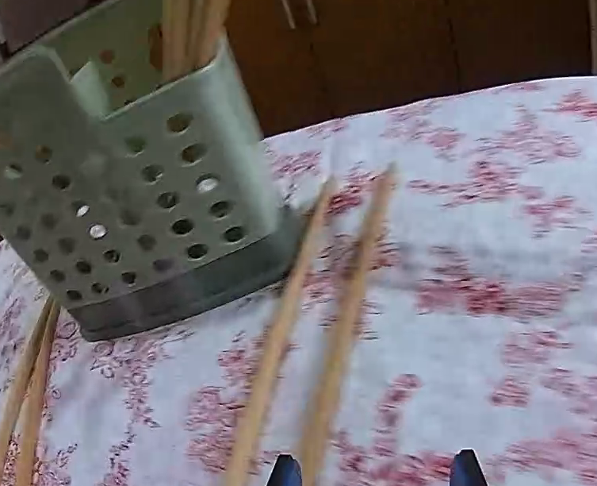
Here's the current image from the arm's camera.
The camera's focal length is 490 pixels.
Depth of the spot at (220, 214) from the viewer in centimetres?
~21.0 cm.
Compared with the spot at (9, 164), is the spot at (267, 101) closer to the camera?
Nope.
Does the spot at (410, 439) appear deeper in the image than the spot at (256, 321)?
Nope.
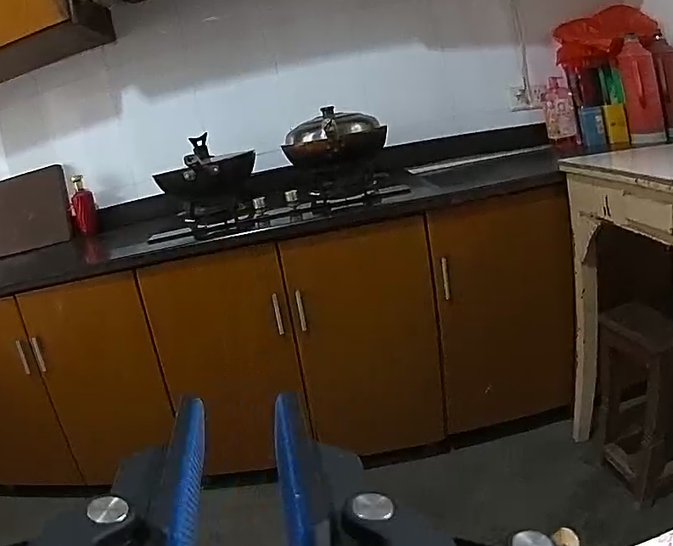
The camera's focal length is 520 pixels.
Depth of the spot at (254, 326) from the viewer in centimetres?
~134.4 cm.
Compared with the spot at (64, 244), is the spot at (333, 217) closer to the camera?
Yep.
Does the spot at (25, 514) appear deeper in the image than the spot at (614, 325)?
Yep.
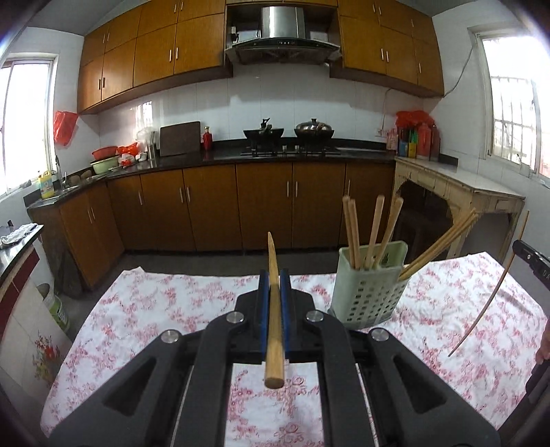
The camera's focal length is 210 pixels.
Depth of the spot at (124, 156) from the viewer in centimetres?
~161.2 cm.
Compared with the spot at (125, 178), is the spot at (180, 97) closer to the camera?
Nope.
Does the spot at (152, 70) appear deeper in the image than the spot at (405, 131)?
Nope.
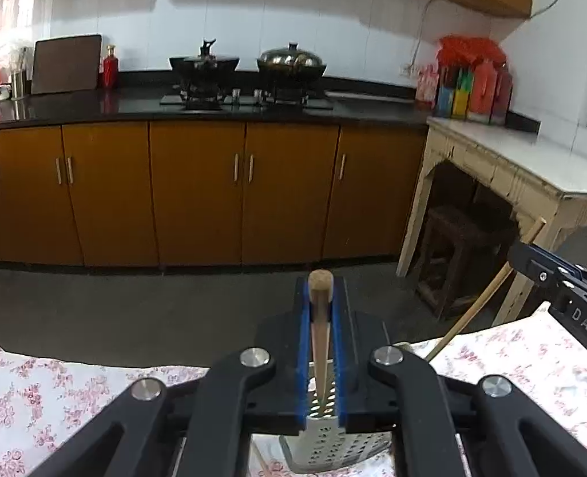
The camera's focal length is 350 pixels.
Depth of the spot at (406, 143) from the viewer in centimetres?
~145.2 cm.
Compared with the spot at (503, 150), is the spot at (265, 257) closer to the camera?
Nope.
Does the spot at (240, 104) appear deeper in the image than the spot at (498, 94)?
Nope.
